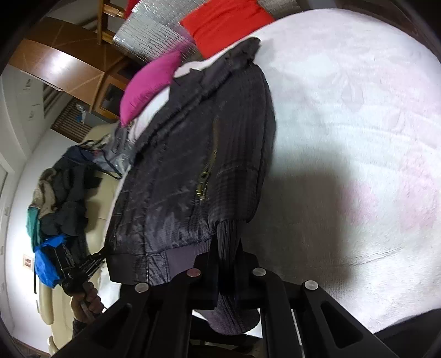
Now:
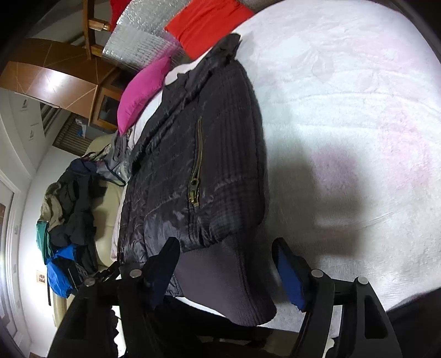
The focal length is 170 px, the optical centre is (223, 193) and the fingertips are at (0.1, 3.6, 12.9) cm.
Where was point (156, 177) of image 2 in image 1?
[164, 170]
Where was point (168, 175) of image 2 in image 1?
[178, 169]
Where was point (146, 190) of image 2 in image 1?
[151, 183]
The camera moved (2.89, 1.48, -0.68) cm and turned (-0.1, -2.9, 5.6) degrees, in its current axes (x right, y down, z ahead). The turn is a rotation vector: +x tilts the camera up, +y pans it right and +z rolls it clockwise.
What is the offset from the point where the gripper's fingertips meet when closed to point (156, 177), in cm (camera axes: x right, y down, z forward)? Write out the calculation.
Match in image 1: (164, 170)
Lens distortion: small
Corrected for the turn = (164, 170) rotated by (0.1, 2.9, -5.6) degrees = (172, 175)
Shift in x = 172 - 156 = 16 px
Pixels from centre = 172 - 223 = -51 px
Depth = (focal length * move right - pixels from centre * move ahead) / shift = (170 * 2.89 - (-51) * (-0.68)) / 16 = (491.3 - 34.68) / 16 = 456.62 / 16 = 28.5 cm
Right of the camera: about -12.0 cm
Down from the camera: about -2.8 cm
From the fingertips = (right, down, depth) - fingertips = (-12.0, -2.8, 28.5) - (0.1, 3.6, 12.9) = (-12.1, -6.4, 15.6) cm
Is that point where the fingertips would close? no
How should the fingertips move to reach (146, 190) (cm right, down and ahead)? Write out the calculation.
Match in image 1: (151, 183)
Lens distortion: too large to triangulate
Estimated depth: about 33.4 cm
Right of the camera: about -16.4 cm
Down from the camera: about -0.6 cm
From the fingertips = (right, down, depth) - fingertips = (-16.4, -0.6, 33.4) - (0.1, 3.6, 12.9) = (-16.5, -4.2, 20.5) cm
Is that point where the fingertips would close? no
